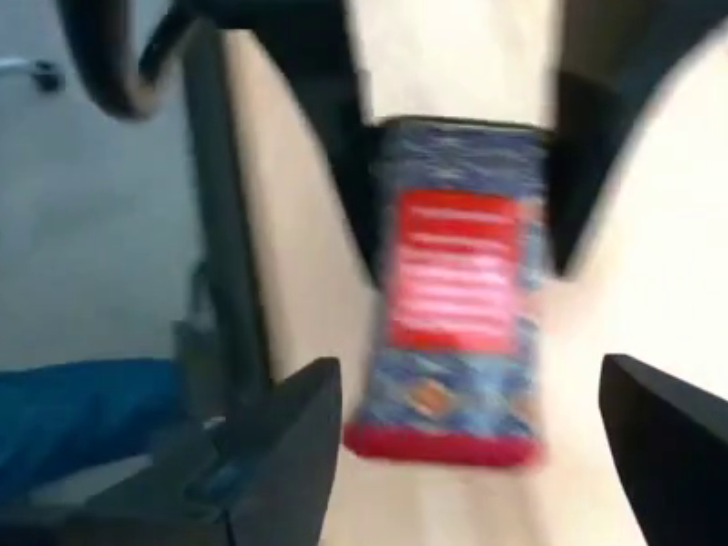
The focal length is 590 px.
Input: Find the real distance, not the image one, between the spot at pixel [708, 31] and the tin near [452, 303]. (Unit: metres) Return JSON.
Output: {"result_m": 0.075}
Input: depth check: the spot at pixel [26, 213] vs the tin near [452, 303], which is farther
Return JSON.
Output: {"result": "spot at pixel [26, 213]"}
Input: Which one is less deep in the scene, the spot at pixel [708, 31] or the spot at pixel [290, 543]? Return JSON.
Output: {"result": "spot at pixel [290, 543]"}
